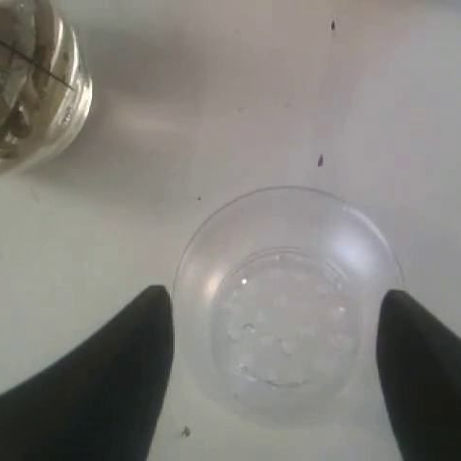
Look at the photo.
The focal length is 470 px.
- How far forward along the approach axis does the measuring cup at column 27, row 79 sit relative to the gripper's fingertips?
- 2.4 in
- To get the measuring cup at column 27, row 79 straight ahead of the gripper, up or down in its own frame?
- up
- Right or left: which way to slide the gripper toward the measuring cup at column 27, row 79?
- left
